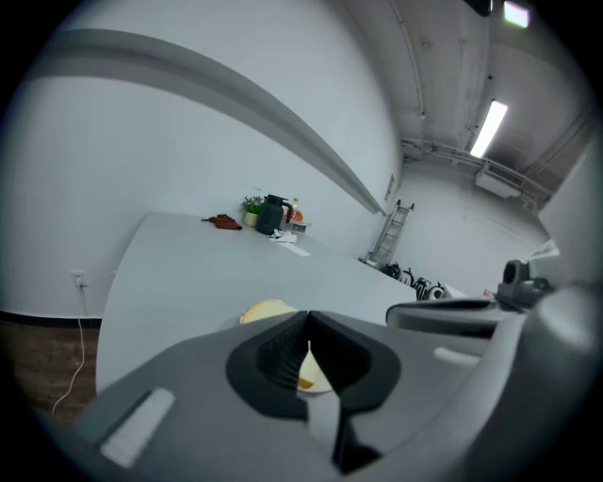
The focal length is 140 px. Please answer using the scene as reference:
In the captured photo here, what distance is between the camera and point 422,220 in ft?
8.506

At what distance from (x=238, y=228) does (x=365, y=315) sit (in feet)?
2.110

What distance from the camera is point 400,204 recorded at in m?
2.889

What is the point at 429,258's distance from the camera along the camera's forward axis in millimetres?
2481

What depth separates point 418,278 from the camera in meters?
2.577

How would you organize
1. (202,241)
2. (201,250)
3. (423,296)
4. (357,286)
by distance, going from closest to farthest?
1. (201,250)
2. (202,241)
3. (357,286)
4. (423,296)

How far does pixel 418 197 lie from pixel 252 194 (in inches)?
139.13

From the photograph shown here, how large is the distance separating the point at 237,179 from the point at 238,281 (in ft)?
2.135

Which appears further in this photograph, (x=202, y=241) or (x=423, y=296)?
(x=423, y=296)

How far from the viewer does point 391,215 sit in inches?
118.36

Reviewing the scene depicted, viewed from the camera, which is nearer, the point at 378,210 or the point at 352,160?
the point at 352,160

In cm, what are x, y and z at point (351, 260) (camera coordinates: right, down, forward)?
(28.3, 11.2, 79.5)

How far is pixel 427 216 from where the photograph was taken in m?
2.530

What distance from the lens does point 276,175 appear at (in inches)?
35.24

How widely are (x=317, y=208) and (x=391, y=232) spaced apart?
2.535 metres

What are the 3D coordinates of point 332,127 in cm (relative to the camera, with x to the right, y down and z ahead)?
(21.4, -83.9, 87.3)

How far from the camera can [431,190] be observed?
2453 millimetres

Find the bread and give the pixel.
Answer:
[266,310]
